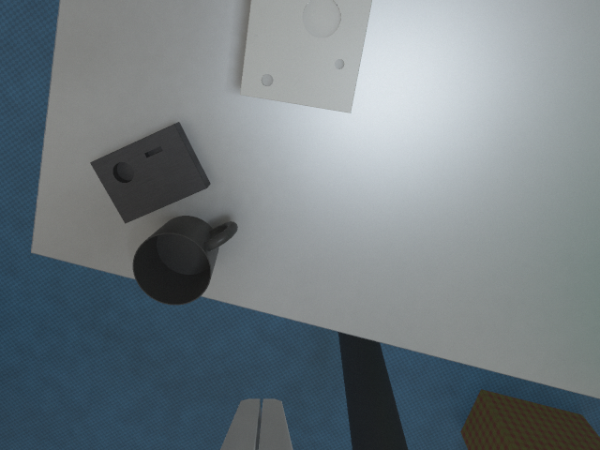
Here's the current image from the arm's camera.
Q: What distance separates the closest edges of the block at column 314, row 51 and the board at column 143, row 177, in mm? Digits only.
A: 74
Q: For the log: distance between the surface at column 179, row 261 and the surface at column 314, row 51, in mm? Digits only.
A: 257
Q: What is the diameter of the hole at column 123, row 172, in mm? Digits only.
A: 21
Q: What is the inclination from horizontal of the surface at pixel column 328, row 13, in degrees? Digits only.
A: 0
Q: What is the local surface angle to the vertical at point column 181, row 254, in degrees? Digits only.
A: 90
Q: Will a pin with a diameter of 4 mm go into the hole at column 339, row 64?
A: Yep
